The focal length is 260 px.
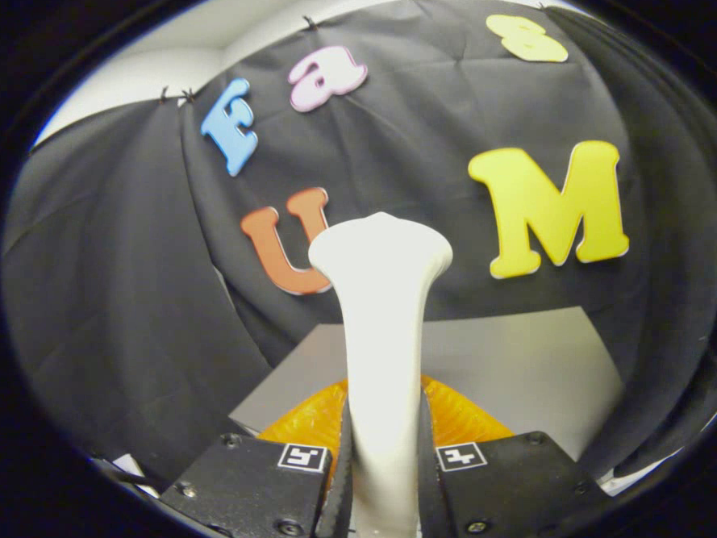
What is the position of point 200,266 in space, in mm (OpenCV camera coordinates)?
(-469, -11, 663)

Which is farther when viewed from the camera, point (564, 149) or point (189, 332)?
point (189, 332)

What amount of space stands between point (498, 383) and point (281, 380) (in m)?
0.322

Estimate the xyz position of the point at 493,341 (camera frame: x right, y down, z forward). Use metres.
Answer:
(0.196, 0.123, 0.330)

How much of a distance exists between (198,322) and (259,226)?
0.356m

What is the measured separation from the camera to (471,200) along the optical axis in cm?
47.9

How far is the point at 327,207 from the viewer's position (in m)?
0.589

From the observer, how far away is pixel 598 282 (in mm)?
435

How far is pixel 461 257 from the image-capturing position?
0.533 m

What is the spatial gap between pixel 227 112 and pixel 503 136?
0.734 meters

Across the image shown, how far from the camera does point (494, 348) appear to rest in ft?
1.031

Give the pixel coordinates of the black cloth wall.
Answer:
(131, 304)

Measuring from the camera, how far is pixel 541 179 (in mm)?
402

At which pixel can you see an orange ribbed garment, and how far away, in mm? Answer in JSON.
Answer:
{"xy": [454, 417], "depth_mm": 86}

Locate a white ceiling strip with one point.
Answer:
(188, 54)

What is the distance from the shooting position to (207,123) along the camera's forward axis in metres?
0.578

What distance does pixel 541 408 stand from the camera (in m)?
0.182

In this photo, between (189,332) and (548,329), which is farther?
(189,332)

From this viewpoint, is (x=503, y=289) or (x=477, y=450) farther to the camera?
(x=503, y=289)

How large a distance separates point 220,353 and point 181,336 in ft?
0.459

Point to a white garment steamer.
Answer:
(382, 335)
